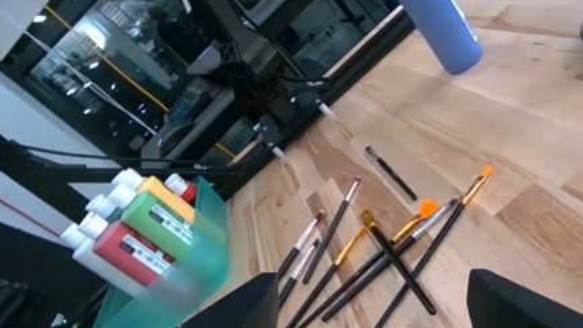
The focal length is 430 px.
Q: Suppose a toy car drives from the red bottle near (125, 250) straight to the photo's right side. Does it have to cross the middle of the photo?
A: Yes
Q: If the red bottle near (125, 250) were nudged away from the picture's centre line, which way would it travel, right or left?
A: Left
